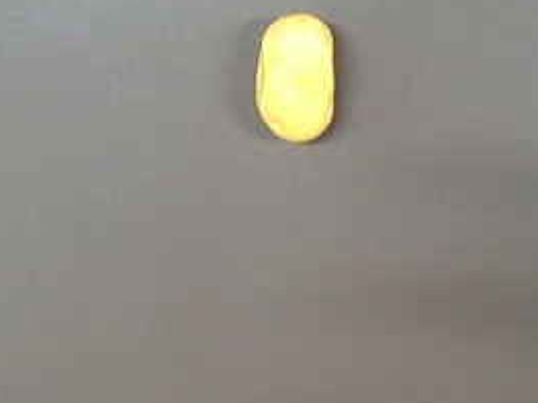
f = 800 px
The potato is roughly 6cm across.
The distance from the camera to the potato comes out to 56cm.
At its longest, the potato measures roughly 9cm.
